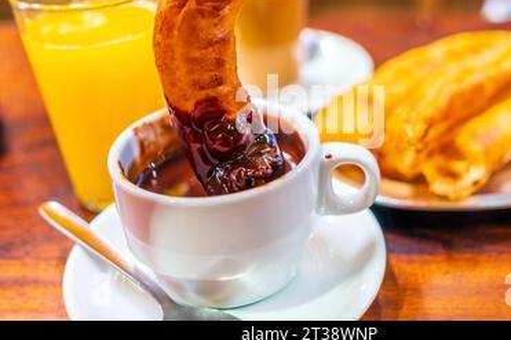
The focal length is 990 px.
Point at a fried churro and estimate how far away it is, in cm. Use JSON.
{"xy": [473, 88], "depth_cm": 52.5}
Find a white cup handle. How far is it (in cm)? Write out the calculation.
Position in the image: (327, 179)
Endpoints: (342, 214), (351, 143)
Size in the image = √((351 - 342)² + (214 - 143)²) = 72 px
Physical size ≈ 3.2 cm
Distance = focal length · physical size / size in the image = 990 · 3.2 / 72 = 44.0 cm
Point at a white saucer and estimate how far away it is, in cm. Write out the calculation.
Position in the image: (306, 298)
Endpoints: (64, 287), (383, 270)
Size in the image = √((383 - 64)² + (287 - 270)²) = 319 px
Physical size ≈ 14.2 cm
Distance = focal length · physical size / size in the image = 990 · 14.2 / 319 = 44.1 cm
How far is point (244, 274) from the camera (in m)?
0.421
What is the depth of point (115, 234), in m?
0.474
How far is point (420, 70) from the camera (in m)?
0.561
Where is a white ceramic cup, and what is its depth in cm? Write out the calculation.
Position in the image: (234, 222)
Endpoints: (127, 241), (378, 186)
Size in the image = √((378 - 127)² + (241 - 186)²) = 257 px
Physical size ≈ 10.8 cm
Distance = focal length · physical size / size in the image = 990 · 10.8 / 257 = 41.6 cm
